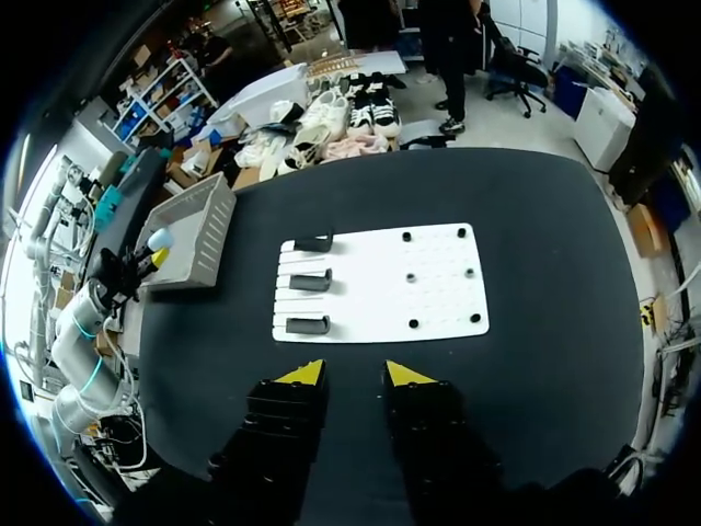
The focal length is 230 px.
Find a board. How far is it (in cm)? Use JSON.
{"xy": [377, 281], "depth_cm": 31.0}
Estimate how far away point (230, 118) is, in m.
1.292
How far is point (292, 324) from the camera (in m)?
0.287
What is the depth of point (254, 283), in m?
0.369
